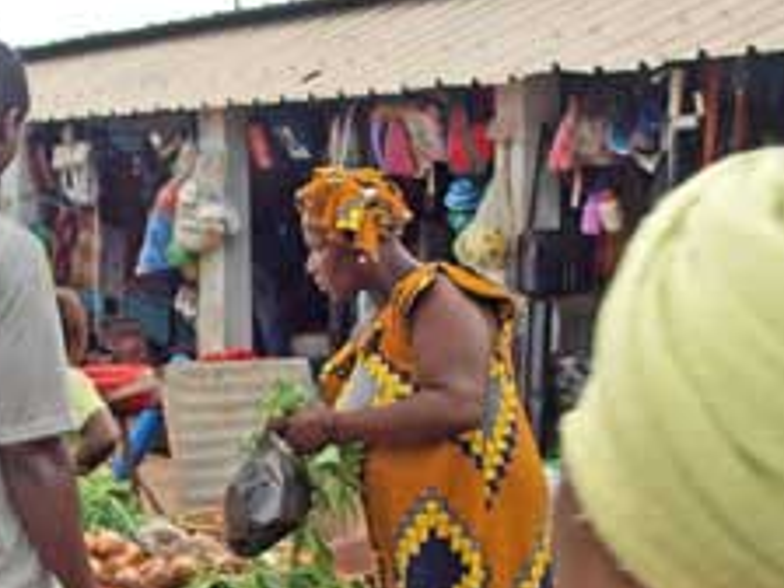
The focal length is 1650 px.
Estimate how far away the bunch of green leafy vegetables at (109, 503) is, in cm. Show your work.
Edge pixels: (83, 516), (149, 516)
True span ≈ 19.8 cm
Span in pixels = 149 - 83 = 66 px
Distance from the camera = focal length * true span / span in pixels = 1650 * 19.8 / 66 = 495.0 cm
